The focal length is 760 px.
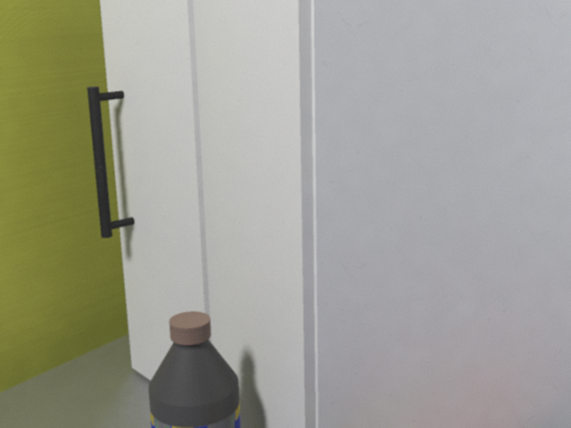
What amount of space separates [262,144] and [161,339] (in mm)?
323

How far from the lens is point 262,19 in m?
0.493

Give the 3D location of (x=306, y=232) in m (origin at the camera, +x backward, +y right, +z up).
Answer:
(-0.482, 0.013, -0.012)

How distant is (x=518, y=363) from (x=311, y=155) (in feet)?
0.819

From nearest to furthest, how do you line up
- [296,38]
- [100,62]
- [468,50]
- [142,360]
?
[296,38] → [468,50] → [142,360] → [100,62]

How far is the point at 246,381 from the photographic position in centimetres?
62.5

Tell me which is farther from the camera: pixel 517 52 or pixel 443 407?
pixel 443 407

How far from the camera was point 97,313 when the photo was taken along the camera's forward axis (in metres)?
0.958

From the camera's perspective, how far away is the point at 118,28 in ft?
2.334

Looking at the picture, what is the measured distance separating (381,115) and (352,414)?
0.685ft

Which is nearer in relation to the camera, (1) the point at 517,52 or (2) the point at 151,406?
(1) the point at 517,52

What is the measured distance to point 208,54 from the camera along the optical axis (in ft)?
1.981

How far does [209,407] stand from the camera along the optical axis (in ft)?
1.769

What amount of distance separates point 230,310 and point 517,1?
1.082 ft

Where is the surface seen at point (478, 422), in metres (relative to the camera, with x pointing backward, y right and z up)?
(-0.582, 0.148, -0.160)

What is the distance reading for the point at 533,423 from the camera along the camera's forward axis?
1.992 ft

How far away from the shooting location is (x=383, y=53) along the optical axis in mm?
468
